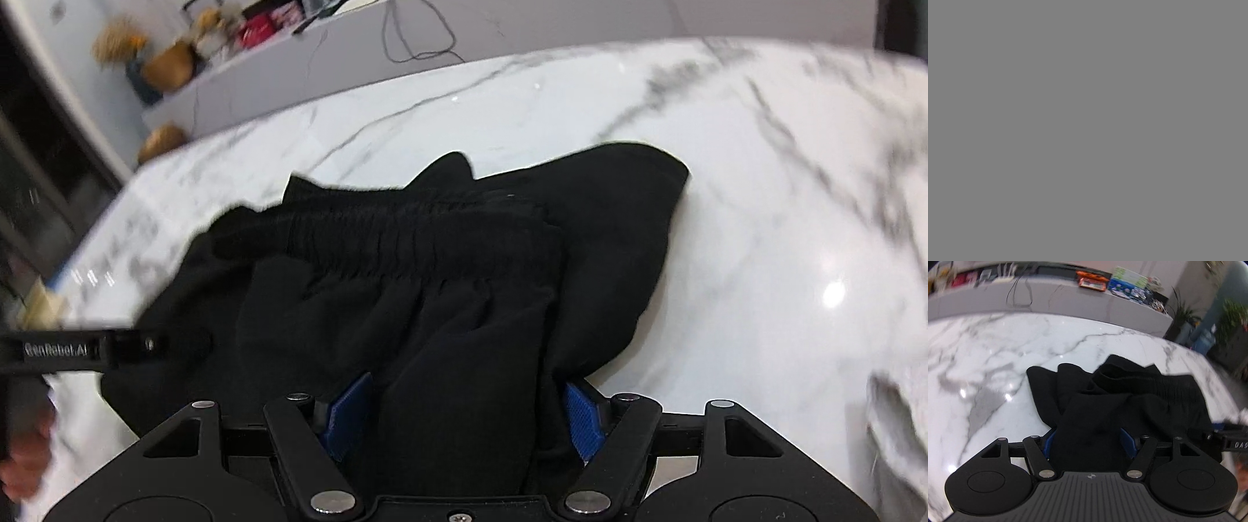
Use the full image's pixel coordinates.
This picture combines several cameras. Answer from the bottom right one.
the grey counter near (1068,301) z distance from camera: 1.12 m
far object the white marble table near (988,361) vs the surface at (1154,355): the surface at (1154,355)
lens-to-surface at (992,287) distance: 0.82 m
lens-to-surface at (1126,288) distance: 1.22 m
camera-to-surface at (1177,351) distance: 0.46 m
